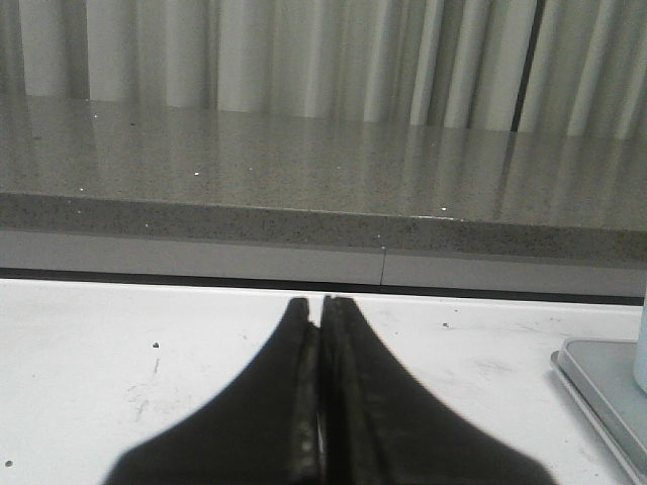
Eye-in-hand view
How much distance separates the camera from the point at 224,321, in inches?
19.0 inches.
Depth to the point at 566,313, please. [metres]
Maybe 0.550 metres.
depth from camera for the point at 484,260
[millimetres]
556 millimetres from the camera.
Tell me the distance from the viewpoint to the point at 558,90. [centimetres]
Around 112.3 centimetres.
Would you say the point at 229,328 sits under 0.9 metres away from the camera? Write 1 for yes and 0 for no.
1
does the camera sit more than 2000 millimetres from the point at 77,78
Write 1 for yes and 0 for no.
0
